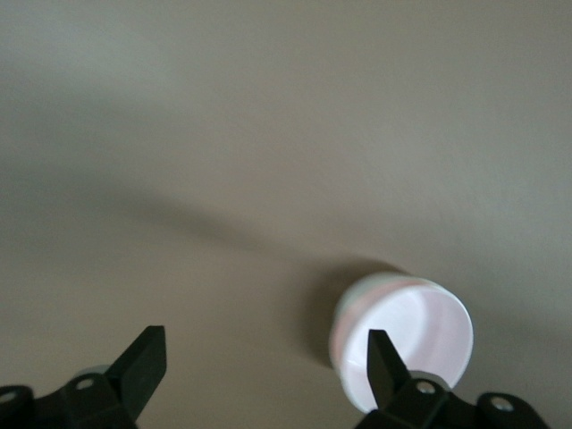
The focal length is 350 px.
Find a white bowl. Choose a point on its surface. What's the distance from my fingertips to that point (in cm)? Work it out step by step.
Where the fingertips would meet: at (267, 349), depth ≈ 16.4 cm
White bowl: at (425, 321), depth ≈ 30.9 cm
Ahead = object depth − fingertip depth = 30.9 − 16.4 = 14.5 cm
Right of the fingertips ≈ 13.3 cm
Down from the fingertips ≈ 3.0 cm
Straight-line distance = √(ahead² + right² + down²) = √(14.5² + 13.3² + 3.0²) = 19.9 cm
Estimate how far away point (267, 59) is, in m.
0.28
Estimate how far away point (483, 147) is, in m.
0.30
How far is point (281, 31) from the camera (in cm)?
28.1
